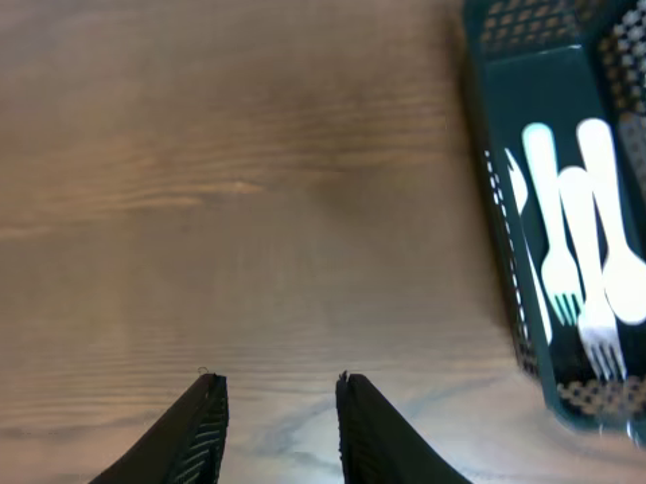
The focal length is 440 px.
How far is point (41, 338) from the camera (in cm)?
41.8
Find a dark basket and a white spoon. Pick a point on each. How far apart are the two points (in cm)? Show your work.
Dark basket: at (576, 59), depth ≈ 35.6 cm
White spoon: at (627, 274), depth ≈ 32.4 cm
Difference in the image plane ≈ 17.6 cm
Depth difference = 35.6 − 32.4 = 3.2 cm
Straight-line distance = √(difference in the image plane² + depth difference²) = √(17.6² + 3.2²) = 17.9 cm
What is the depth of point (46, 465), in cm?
39.9
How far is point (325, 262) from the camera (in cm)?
37.5
